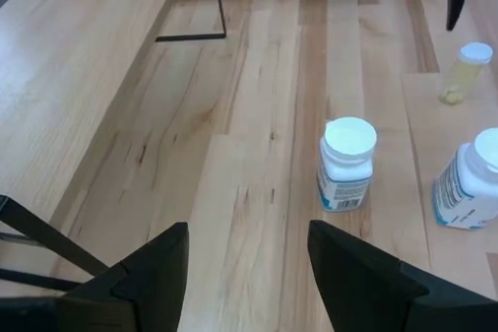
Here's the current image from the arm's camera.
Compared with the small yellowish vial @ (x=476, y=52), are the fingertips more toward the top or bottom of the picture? bottom
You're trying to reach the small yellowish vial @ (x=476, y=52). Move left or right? right
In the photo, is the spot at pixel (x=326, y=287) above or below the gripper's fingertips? below
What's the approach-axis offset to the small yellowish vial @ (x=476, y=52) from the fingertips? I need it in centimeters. 23.1
